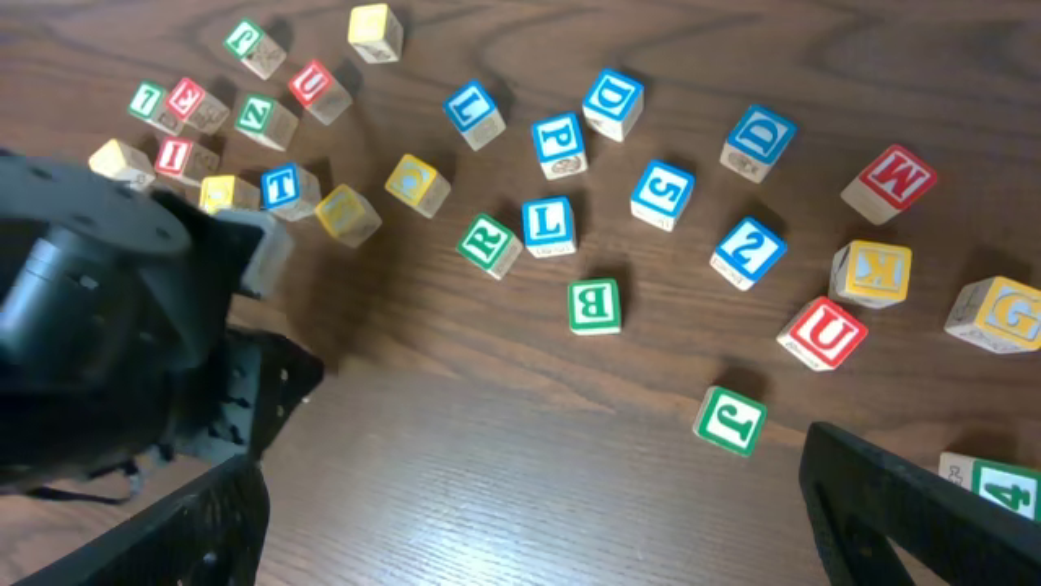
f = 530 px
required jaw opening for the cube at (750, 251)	36 mm
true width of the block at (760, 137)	30 mm
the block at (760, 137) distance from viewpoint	317 mm
